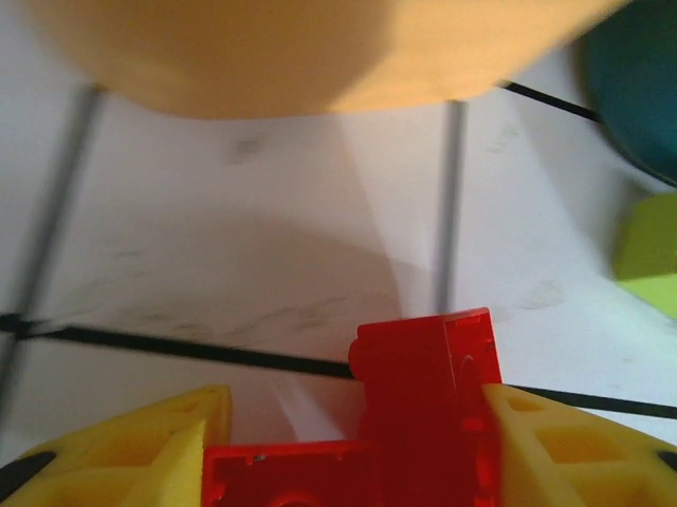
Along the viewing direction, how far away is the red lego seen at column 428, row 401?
3.4 inches.
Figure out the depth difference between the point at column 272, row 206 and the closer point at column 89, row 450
1.5 inches.
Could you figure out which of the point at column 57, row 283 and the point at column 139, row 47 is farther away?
The point at column 57, row 283.
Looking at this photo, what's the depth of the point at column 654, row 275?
4.8 inches.
